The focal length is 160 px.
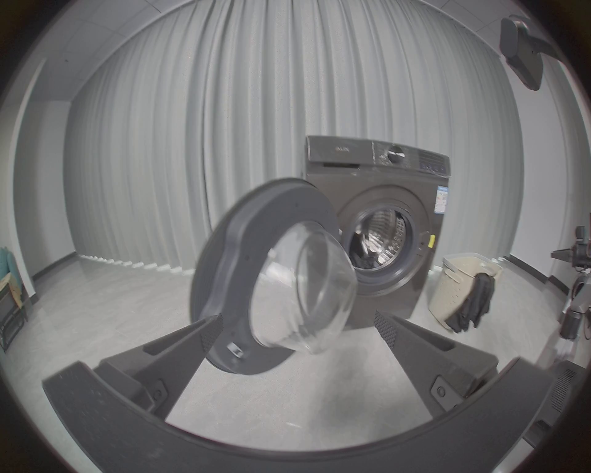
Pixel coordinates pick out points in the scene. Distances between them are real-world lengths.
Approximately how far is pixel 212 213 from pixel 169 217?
42.7 cm

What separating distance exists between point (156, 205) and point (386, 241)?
1.592 meters

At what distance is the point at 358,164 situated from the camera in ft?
1.506

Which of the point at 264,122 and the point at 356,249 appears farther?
the point at 264,122

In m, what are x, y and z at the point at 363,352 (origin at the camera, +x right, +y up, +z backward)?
(0.301, -0.518, -0.577)

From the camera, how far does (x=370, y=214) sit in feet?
1.705

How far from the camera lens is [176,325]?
70.1 centimetres

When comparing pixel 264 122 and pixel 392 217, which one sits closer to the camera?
pixel 392 217

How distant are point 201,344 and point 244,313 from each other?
158 mm

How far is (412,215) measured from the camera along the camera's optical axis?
1.721ft

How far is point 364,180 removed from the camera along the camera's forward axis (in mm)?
476

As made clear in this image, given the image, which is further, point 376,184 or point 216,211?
point 216,211

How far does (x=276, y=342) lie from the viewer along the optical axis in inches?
9.49

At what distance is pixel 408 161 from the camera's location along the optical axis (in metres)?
0.449

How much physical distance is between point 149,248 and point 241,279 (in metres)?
1.630

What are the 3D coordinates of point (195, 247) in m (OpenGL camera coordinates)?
(-0.753, -0.088, -1.089)

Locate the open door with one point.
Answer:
(271, 276)

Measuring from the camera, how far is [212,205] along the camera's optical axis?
100.0 centimetres
